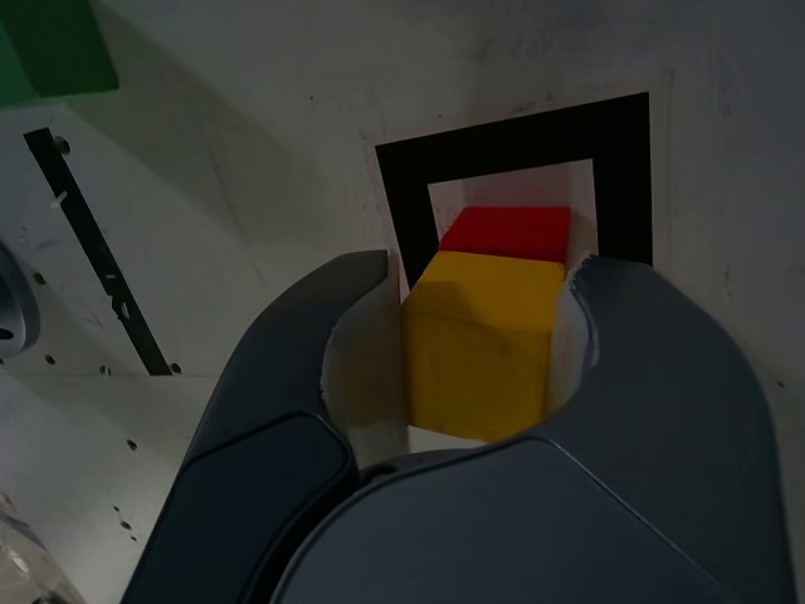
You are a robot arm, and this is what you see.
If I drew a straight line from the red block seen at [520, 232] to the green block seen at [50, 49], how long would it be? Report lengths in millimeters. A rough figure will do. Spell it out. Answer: one hundred ninety-four millimetres
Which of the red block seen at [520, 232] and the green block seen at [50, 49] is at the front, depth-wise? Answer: the red block
